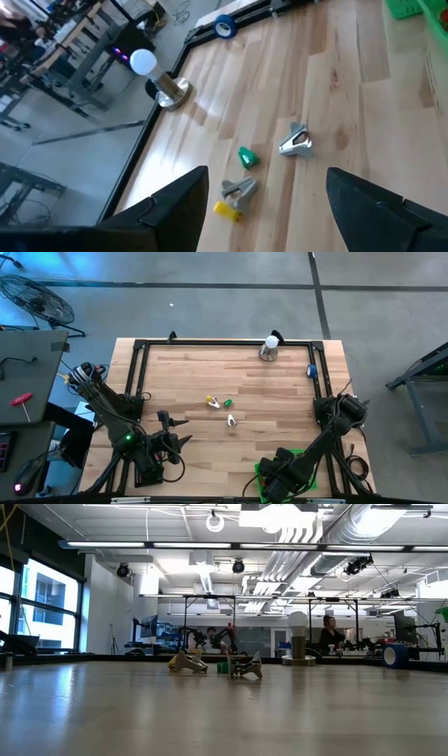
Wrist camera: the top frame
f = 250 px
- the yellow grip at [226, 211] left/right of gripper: Left
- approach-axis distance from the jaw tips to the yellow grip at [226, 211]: 20.5 cm
